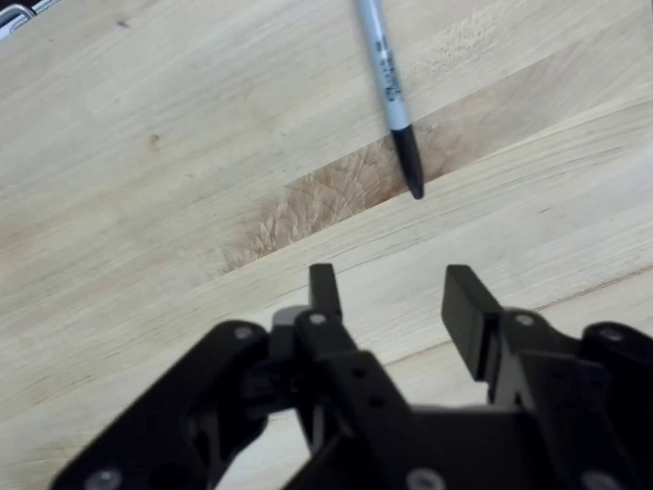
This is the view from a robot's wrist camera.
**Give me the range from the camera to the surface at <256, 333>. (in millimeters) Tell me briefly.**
Somewhere near 117 mm.

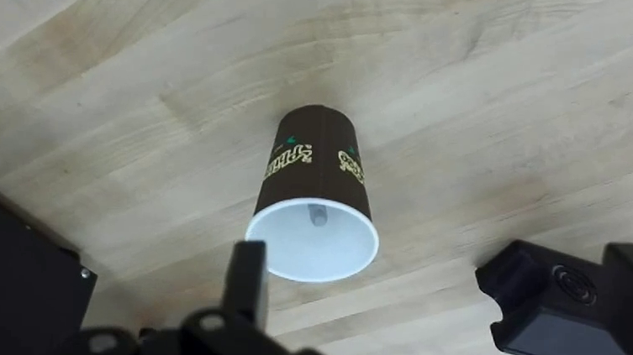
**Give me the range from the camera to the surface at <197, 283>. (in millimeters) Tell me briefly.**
Somewhere near 642 mm.

